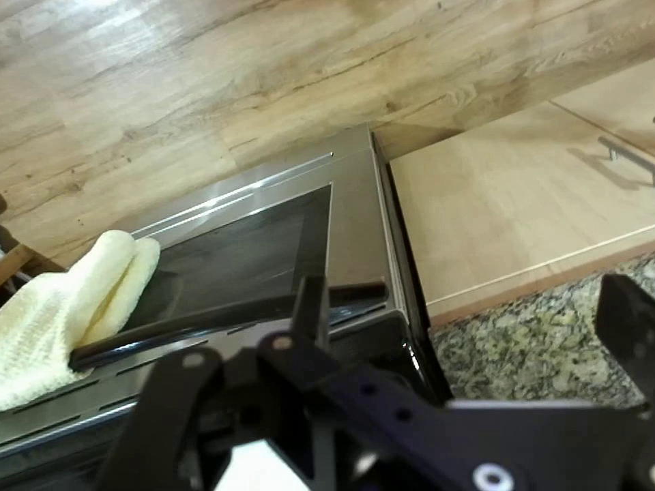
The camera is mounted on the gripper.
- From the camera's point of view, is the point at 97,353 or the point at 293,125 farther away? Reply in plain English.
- Depth comparison of the point at 293,125 and the point at 97,353: the farther is the point at 293,125.
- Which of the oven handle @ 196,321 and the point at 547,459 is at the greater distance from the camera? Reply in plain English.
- Measured from the camera, the farther of the oven handle @ 196,321 and the point at 547,459 is the oven handle @ 196,321.
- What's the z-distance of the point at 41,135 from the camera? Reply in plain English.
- As far as I can tell, the point at 41,135 is 132.6 centimetres from the camera.
